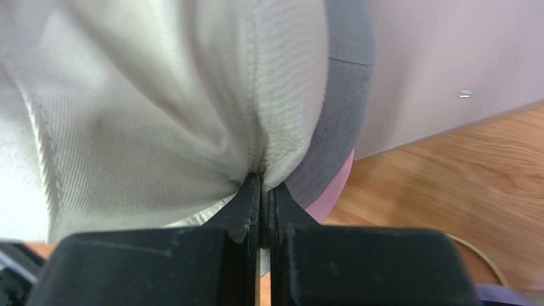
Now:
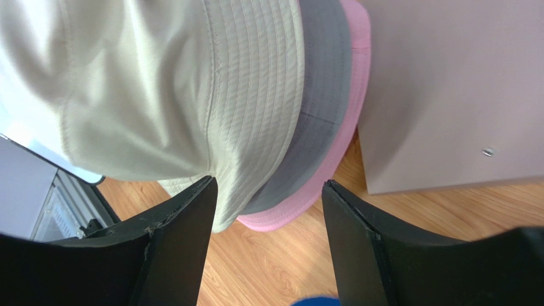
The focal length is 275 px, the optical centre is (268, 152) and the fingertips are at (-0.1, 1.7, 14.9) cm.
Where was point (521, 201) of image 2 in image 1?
[497, 137]
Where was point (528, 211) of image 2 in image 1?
[504, 146]
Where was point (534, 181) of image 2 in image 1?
[505, 115]
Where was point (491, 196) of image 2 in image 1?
[470, 138]
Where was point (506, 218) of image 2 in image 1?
[485, 157]
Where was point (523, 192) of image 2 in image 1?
[497, 128]
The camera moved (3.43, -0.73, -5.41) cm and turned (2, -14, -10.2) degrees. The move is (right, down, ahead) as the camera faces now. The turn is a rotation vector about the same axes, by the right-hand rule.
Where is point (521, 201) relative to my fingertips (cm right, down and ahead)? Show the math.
Match in image 1: (497, 137)
Lens distortion: small
With the camera's turn undone = (497, 137) rotated by (-2, 14, 10.2) degrees = (641, 204)
Disparity in x = 641 − 521 = 120 px
Pixels from centre = 641 − 268 = 373 px
Depth = (focal length × move right − pixels from centre × move ahead) ÷ disparity = (275 × 3.43 − 373 × (-5.41)) ÷ 120 = (943.25 − (-2017.93)) ÷ 120 = 2961.18 ÷ 120 = 24.7 cm
Right of the camera ≈ 23.1 cm
Down from the camera ≈ 4.5 cm
From the fingertips = (right, down, depth) − fingertips = (23.1, 4.5, 24.7) − (-0.1, 1.7, 14.9) = (23.2, 2.8, 9.8) cm
Between the fingers? no
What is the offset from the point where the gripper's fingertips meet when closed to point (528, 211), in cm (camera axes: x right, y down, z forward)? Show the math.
Match in image 1: (504, 146)
Lens distortion: small
With the camera's turn undone = (504, 146) rotated by (-2, 14, 10.2) degrees = (651, 218)
Disparity in x = 651 − 528 = 123 px
Pixels from centre = 651 − 268 = 383 px
Depth = (focal length × move right − pixels from centre × move ahead) ÷ disparity = (275 × 3.43 − 383 × (-5.41)) ÷ 123 = (943.25 − (-2072.03)) ÷ 123 = 3015.28 ÷ 123 = 24.5 cm
Right of the camera ≈ 23.4 cm
Down from the camera ≈ 5.4 cm
From the fingertips = (right, down, depth) − fingertips = (23.4, 5.4, 24.5) − (-0.1, 1.7, 14.9) = (23.5, 3.7, 9.6) cm
Between the fingers? no
